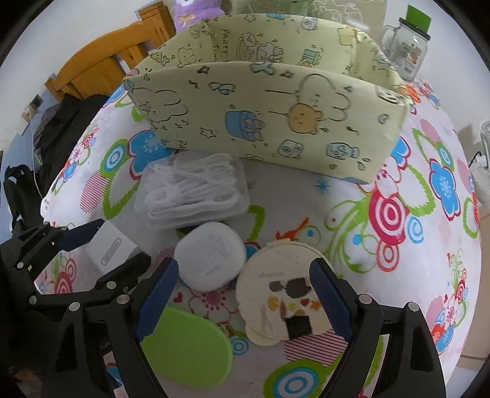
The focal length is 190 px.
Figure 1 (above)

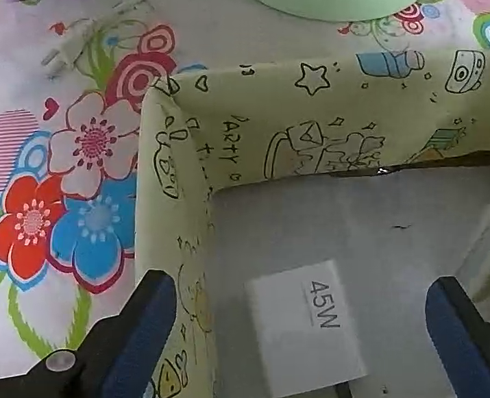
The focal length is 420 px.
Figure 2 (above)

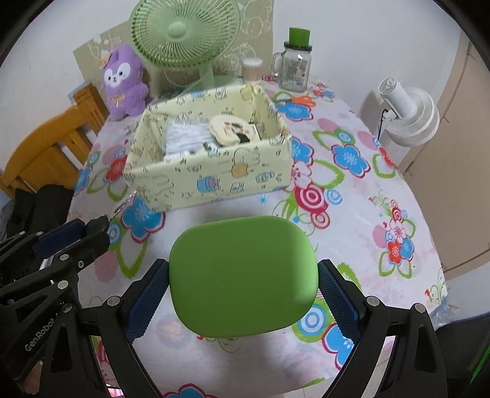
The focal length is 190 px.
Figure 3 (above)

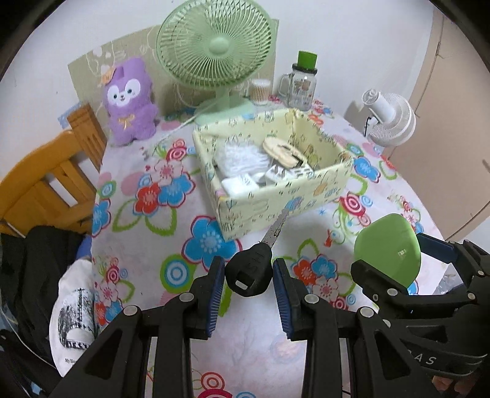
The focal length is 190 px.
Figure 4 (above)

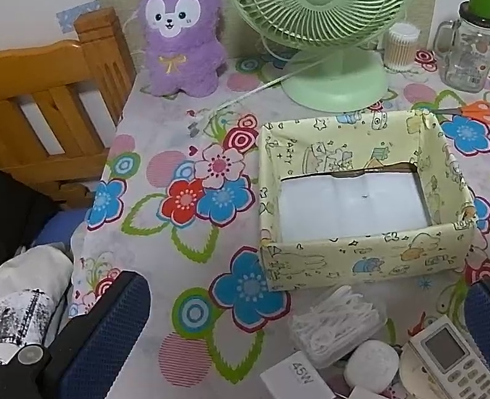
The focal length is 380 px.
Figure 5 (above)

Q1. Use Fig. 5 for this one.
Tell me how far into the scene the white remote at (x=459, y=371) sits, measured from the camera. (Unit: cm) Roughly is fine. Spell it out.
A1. twenty-eight centimetres

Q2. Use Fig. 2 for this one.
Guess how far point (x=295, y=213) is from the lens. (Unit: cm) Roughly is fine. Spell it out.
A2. twenty-three centimetres

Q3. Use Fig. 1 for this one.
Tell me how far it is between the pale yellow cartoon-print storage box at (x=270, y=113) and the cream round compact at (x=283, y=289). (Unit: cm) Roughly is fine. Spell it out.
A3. twelve centimetres

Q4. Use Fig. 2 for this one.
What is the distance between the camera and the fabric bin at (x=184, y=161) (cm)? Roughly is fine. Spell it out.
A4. seventeen centimetres

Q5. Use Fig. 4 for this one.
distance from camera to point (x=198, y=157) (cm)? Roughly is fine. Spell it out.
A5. twenty-five centimetres

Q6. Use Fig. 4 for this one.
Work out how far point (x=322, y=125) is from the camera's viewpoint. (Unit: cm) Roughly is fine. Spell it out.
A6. forty-five centimetres

